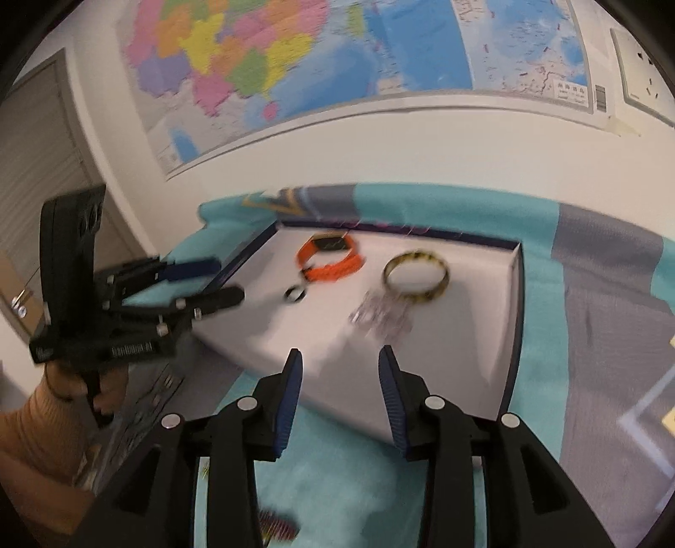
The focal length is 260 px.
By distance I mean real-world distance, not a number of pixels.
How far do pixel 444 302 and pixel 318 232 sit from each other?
175 millimetres

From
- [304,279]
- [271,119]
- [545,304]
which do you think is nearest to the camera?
[545,304]

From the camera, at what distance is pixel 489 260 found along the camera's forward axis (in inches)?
8.34

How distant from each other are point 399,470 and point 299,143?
1.279 feet

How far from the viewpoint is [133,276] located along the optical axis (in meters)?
0.164

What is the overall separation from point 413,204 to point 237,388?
0.270 metres

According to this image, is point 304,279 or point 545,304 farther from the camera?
point 304,279

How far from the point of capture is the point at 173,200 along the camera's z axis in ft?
2.159

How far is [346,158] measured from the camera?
31.1 cm

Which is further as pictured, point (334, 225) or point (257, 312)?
point (334, 225)

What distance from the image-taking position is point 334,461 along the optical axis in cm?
13.7

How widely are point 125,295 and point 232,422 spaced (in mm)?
179

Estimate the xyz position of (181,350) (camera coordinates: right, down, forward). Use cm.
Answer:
(-17.9, 6.8, 24.9)

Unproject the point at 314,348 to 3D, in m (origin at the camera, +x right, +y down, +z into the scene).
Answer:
(-0.020, 0.046, 0.206)

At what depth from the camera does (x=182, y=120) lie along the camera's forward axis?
39.1 cm

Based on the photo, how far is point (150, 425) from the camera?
18.1cm

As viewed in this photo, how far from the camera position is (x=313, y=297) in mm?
249
